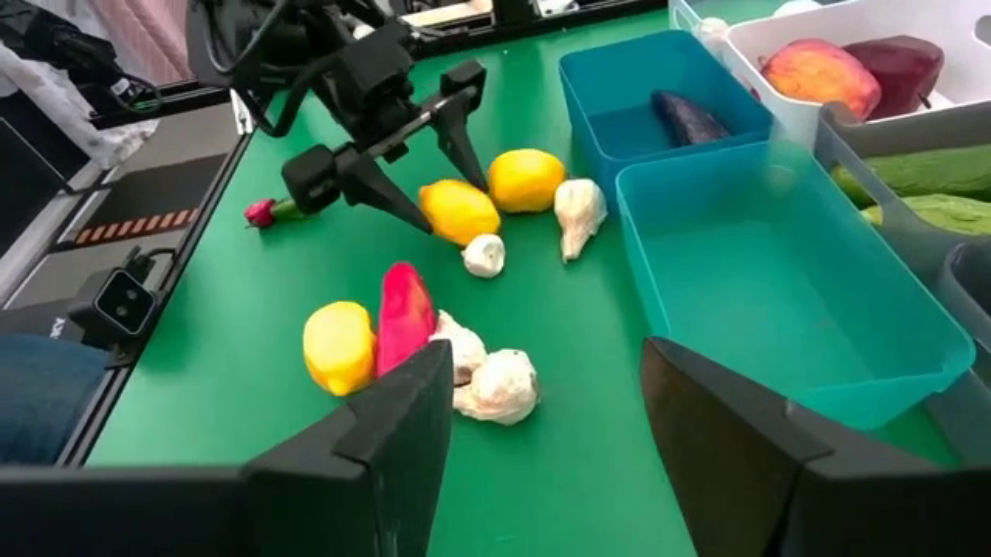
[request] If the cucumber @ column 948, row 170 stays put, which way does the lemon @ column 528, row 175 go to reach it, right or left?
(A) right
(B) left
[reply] A
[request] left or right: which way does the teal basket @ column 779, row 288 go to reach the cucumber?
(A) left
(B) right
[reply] B
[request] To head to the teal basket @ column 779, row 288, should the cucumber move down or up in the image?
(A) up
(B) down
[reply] B
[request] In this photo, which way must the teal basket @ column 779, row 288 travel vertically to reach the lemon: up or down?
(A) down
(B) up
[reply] B
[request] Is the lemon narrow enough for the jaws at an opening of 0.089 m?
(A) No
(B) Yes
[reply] B
